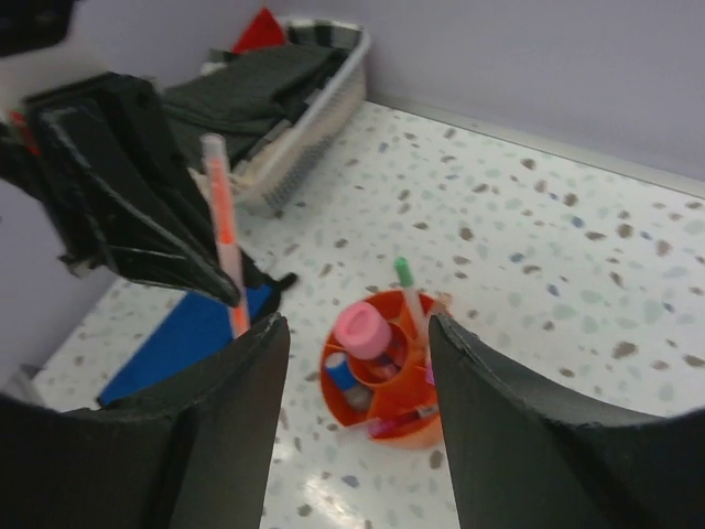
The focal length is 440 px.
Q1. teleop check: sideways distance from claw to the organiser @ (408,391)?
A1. Looks like 44 millimetres to the right.

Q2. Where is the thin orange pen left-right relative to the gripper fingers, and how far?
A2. Estimate: 60 millimetres to the left.

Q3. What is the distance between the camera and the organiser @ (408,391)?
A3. Close to 396 millimetres.

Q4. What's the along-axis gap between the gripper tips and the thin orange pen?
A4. About 71 millimetres, forward only.

